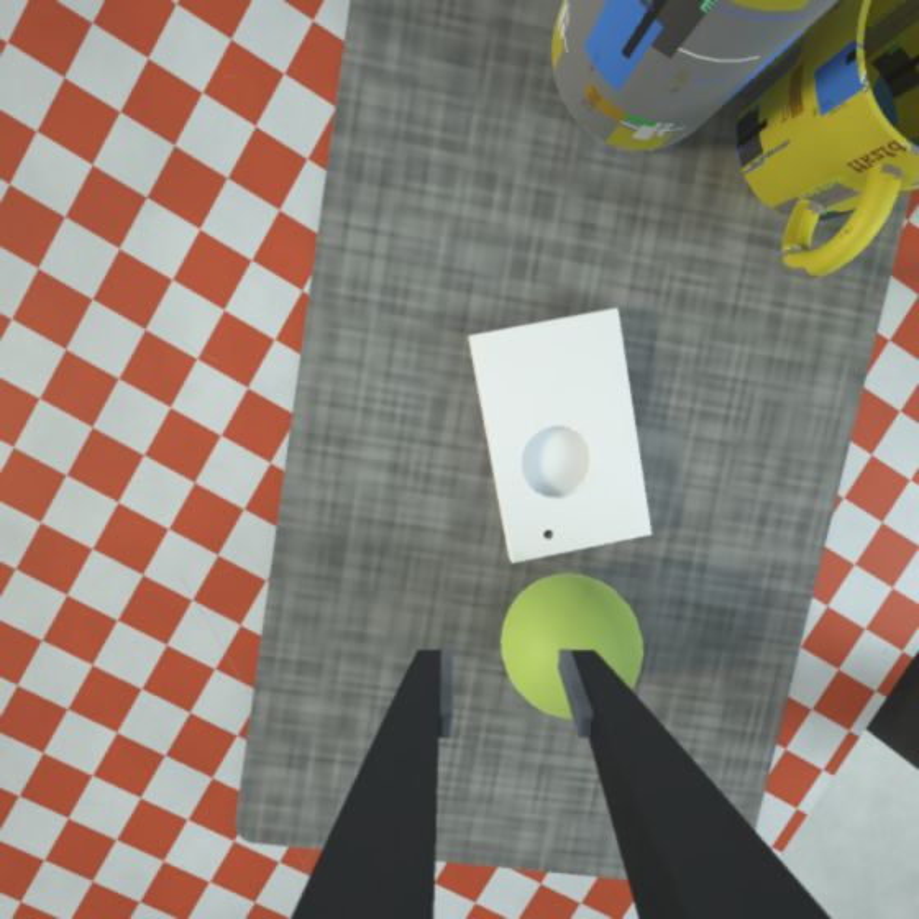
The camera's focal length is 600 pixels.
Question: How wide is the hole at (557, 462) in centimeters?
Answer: 3.1 cm.

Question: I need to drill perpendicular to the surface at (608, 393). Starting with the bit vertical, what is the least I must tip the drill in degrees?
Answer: 0 deg.

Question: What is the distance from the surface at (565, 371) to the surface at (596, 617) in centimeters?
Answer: 9.9 cm.

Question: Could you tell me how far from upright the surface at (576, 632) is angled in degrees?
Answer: 55 deg.

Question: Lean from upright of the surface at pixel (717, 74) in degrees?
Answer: 0 deg.

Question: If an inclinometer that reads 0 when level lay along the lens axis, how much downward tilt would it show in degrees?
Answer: 82 deg.

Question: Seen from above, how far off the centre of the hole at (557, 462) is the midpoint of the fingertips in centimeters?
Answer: 4.7 cm.

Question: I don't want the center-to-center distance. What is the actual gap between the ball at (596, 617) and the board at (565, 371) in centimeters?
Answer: 0.9 cm.

